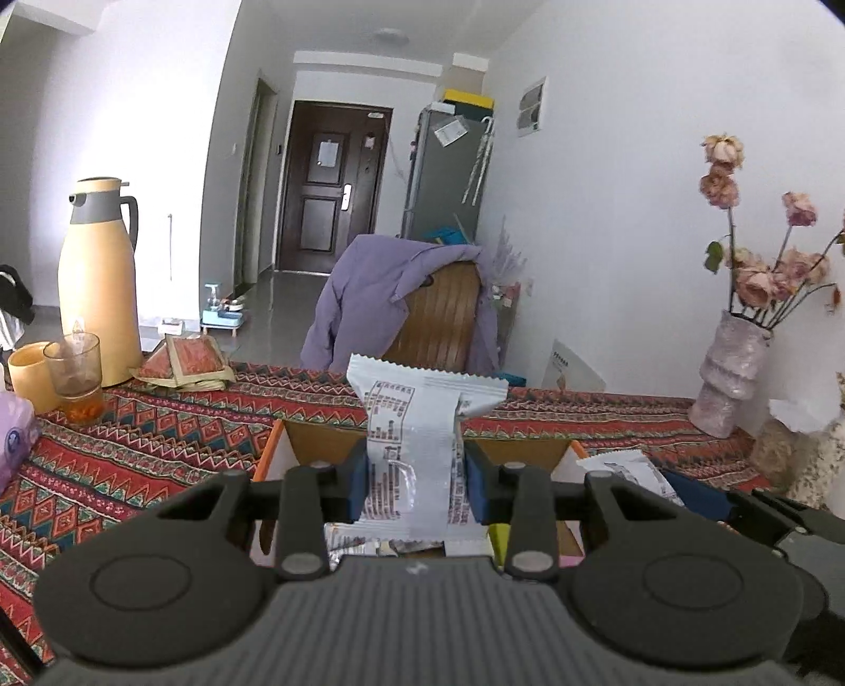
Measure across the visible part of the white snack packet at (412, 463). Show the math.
Real span ≈ 6.5 cm
Edge pixels: (400, 539), (428, 369)
Span in pixels = √((428 − 400)² + (539 − 369)²) = 172 px
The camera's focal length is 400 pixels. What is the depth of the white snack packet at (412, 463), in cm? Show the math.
Depth = focal length × real span / span in pixels = 400 × 6.5 / 172 = 15.1 cm
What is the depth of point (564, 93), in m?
1.545
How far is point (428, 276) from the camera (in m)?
1.187
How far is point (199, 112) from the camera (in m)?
1.960
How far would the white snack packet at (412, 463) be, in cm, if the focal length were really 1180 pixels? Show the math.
Depth = focal length × real span / span in pixels = 1180 × 6.5 / 172 = 44.6 cm
